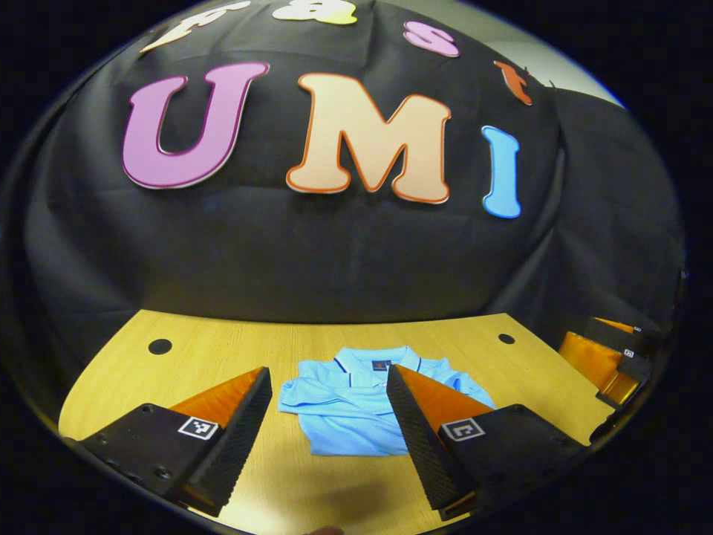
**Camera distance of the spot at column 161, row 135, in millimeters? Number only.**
256

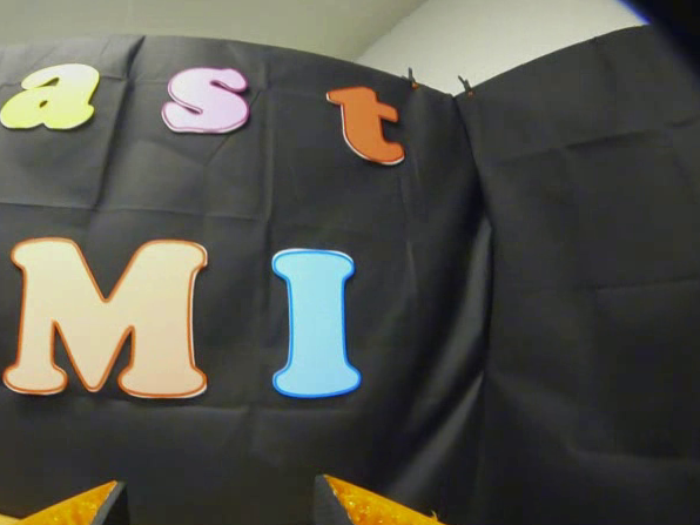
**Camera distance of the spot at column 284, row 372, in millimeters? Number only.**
622

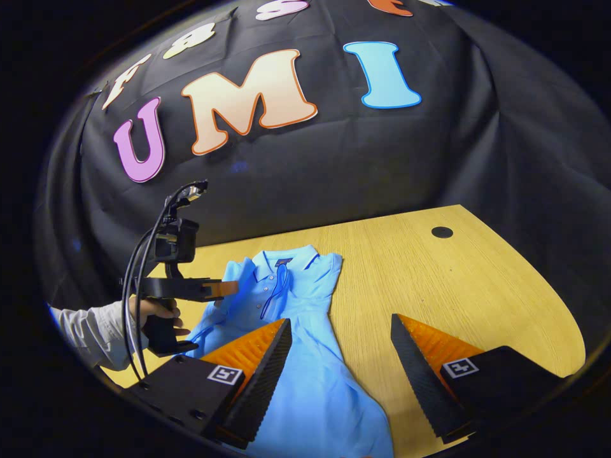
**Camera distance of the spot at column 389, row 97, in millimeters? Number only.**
387

